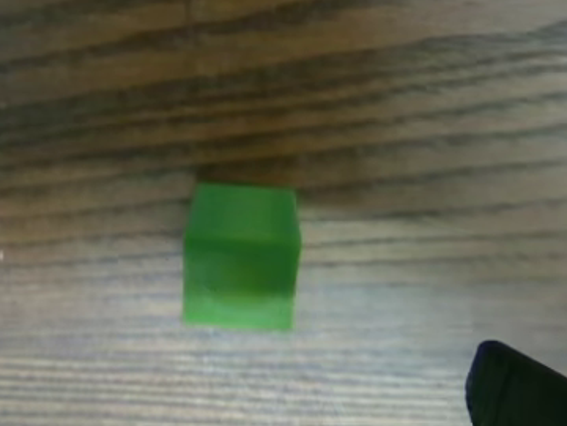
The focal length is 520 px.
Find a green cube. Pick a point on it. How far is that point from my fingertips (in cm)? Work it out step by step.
Where the fingertips would meet: at (219, 366), depth ≈ 9.9 cm
Green cube: at (243, 234), depth ≈ 11.4 cm
Forward = object depth - fingertip depth = 11.4 - 9.9 = 1.5 cm
Right of the fingertips ≈ 0.5 cm
Down from the fingertips ≈ -2.5 cm
Straight-line distance = √(forward² + right² + down²) = √(1.5² + 0.5² + (-2.5)²) = 3.0 cm
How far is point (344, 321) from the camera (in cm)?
15.1
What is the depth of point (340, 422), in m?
0.170
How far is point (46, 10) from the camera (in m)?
0.118
